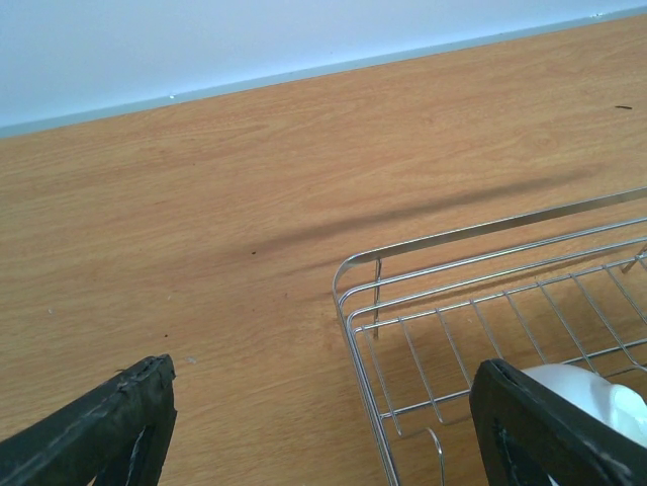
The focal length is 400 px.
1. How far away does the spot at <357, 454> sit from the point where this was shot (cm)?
approx. 27.9 centimetres
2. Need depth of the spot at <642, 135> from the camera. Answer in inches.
approx. 17.1 inches
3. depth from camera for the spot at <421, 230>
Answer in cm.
approx. 37.5 centimetres
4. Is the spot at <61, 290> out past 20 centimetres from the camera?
yes
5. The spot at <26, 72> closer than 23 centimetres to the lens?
no
